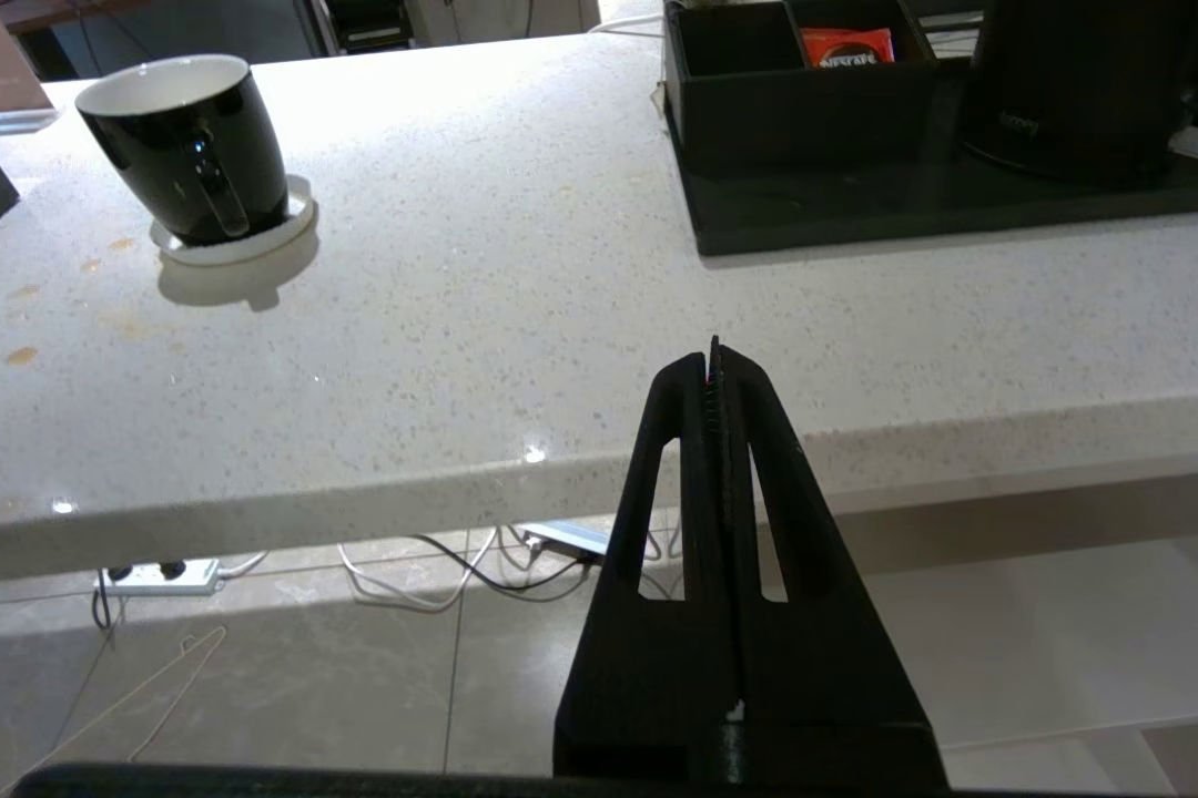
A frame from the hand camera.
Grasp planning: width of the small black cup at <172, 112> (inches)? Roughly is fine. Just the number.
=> 3
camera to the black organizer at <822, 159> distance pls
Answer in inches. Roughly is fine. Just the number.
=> 17
